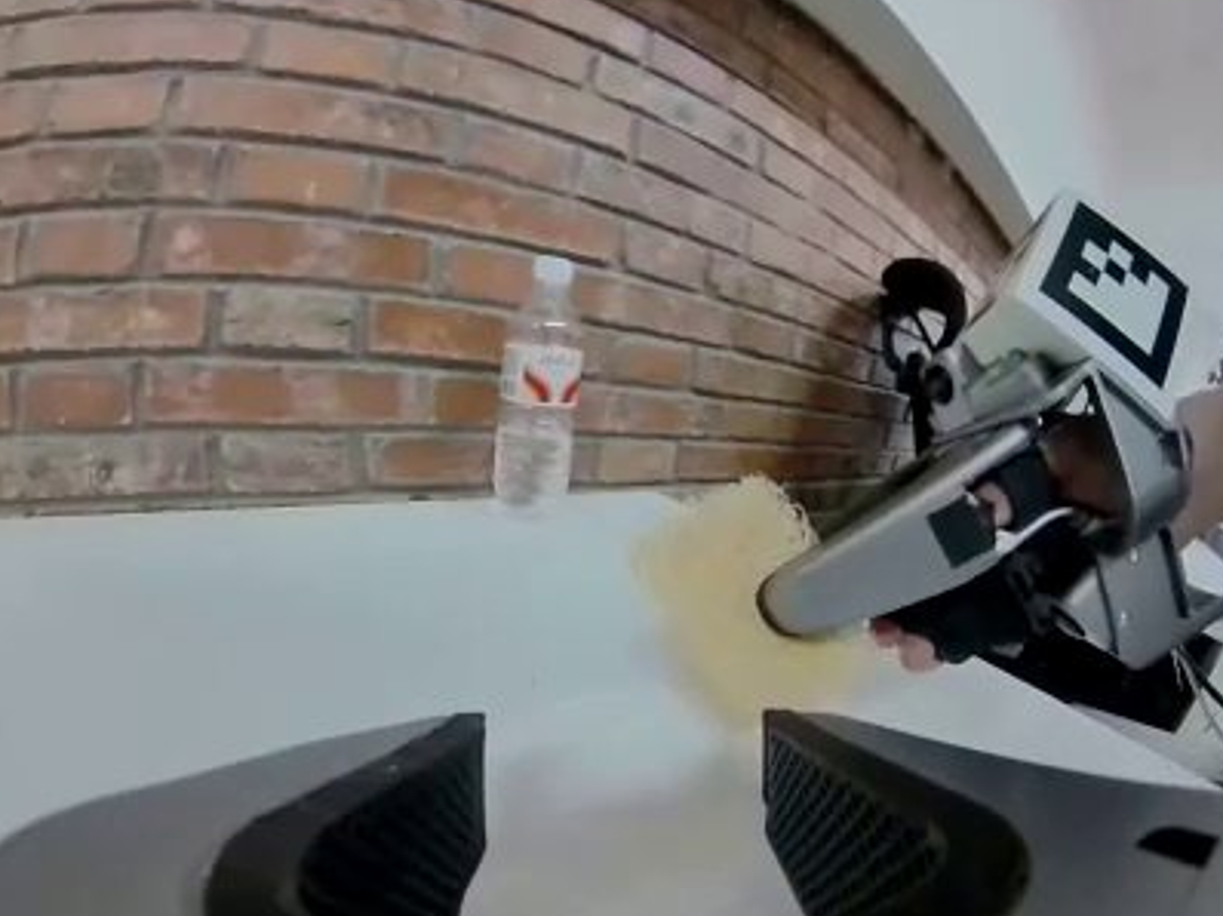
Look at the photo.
(1) Quick one: is the bottle under 26mm wide? (yes/no)
Solution: no
(2) How big is the bottle along its longest side in millimetres? Answer in a sentence.
Solution: I'd put the bottle at 213mm.
(3) Identify whichever of the bottle and the sponge lies farther from the camera. Answer in a sentence.
Solution: That would be the bottle.
(4) Now find how far the sponge at pixel (708, 564) is from the bottle at pixel (545, 345). Answer in millimetres. Tell me briefly.
Solution: Just about 265mm.
